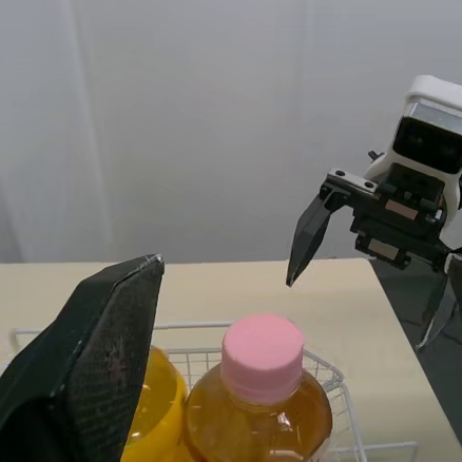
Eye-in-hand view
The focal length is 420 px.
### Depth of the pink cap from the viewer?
It's 0.157 metres away.

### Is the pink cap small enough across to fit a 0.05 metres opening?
Yes.

